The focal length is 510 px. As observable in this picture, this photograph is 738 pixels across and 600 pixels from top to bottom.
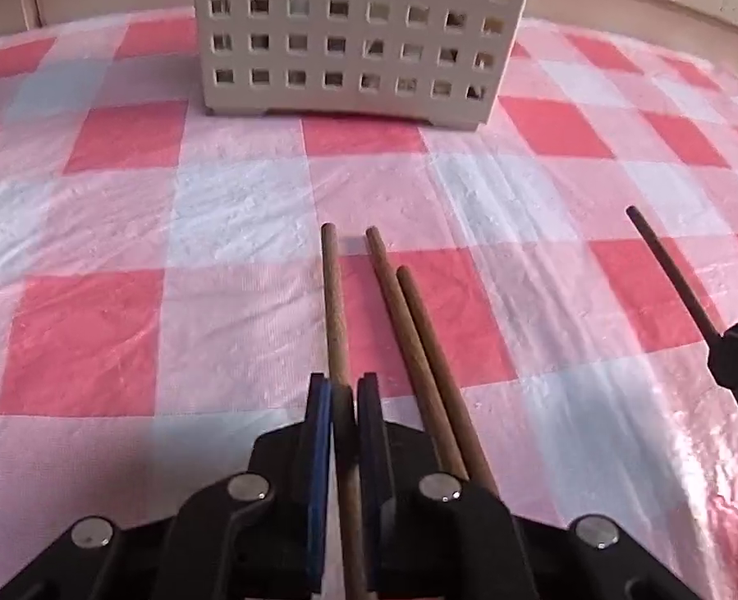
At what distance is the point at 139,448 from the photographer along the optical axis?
13.0 cm

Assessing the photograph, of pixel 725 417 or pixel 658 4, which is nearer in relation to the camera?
pixel 725 417

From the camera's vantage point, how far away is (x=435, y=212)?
0.662ft

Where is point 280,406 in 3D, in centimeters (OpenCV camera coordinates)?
(-2.6, 3.1, 14.5)

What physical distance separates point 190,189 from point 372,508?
0.161 metres

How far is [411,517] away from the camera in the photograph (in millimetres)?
73

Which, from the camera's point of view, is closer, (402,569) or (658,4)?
(402,569)

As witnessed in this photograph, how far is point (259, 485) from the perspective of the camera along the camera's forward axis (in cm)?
7.5

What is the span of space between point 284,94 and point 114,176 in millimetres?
87

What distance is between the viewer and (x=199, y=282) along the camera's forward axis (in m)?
0.168

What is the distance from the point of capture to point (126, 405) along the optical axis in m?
0.138

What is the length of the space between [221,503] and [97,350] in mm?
102

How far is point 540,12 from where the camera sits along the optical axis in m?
0.361

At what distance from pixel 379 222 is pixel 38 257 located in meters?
0.135

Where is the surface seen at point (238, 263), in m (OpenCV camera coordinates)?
(-0.046, -0.013, 0.175)

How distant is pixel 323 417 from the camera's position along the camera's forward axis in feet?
0.322

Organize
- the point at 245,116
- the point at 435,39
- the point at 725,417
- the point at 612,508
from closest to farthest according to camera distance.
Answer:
1. the point at 612,508
2. the point at 725,417
3. the point at 435,39
4. the point at 245,116

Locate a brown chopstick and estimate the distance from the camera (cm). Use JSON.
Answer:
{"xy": [332, 300], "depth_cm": 16.1}
